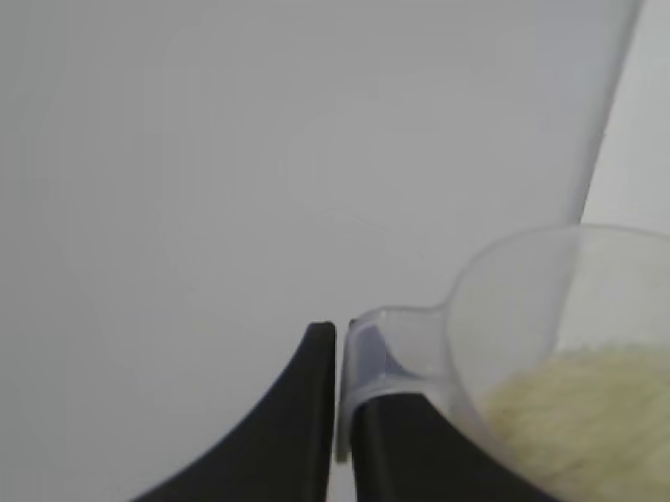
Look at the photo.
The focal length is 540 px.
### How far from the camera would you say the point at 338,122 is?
50.6cm.

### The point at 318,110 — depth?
50.8cm.

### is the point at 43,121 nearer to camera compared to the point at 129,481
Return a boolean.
False

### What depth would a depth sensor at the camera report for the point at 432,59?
54.0cm.

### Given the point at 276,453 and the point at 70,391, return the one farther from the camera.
The point at 70,391.

